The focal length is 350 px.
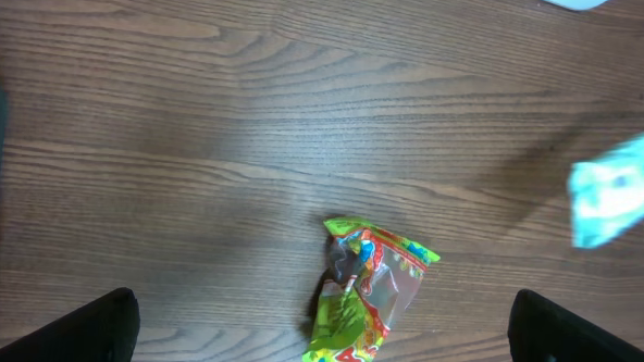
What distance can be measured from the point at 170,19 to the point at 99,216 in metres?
0.19

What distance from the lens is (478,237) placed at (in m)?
0.39

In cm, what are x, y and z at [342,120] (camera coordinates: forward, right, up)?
(35.4, 2.0, 6.1)

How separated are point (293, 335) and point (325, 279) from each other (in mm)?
66

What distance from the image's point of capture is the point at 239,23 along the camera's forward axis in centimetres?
32.9

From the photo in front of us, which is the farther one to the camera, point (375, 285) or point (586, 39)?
point (586, 39)

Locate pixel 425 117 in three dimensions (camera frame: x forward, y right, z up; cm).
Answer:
(37.1, 10.9, 6.6)

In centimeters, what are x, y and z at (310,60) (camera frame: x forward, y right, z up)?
(34.4, -1.1, 11.7)

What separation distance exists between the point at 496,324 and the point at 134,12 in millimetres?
492

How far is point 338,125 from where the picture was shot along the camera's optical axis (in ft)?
1.16

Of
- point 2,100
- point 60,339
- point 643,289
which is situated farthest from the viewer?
point 643,289

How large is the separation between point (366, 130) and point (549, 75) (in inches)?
8.96

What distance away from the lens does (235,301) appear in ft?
1.12

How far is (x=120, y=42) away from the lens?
309 millimetres

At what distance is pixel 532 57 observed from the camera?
394mm

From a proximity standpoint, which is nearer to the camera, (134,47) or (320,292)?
(134,47)

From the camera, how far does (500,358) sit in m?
0.41

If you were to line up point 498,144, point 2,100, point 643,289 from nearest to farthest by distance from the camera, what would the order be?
1. point 2,100
2. point 498,144
3. point 643,289

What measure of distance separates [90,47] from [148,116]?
7.5cm

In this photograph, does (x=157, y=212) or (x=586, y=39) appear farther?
(x=586, y=39)

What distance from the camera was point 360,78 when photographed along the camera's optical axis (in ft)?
1.17

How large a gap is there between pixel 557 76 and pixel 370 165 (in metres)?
0.24

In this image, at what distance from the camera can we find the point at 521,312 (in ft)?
0.27
